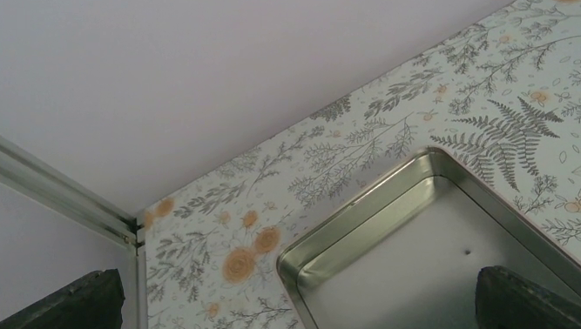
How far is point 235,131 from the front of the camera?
19.39 inches

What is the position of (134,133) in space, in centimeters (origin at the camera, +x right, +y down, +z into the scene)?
(-18.7, -3.7, 44.9)

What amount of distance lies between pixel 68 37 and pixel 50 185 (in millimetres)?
182

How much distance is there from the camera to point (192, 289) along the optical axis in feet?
1.379

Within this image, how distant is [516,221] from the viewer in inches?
11.20

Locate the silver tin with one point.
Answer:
(442, 276)

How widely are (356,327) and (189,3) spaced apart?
0.339 meters

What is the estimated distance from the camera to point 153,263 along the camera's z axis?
1.534 ft

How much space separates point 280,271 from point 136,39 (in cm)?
26.6

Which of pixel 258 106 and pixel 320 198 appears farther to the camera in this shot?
pixel 258 106

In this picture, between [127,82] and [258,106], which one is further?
[258,106]

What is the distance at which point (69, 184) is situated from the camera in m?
0.462

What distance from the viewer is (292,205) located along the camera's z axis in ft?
1.399

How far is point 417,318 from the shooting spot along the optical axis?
0.313 m

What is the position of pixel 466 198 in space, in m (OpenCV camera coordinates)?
(0.159, 0.030, 0.342)

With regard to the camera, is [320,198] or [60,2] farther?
[320,198]

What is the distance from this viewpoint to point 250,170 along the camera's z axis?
1.589ft

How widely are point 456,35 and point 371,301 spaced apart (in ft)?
1.114
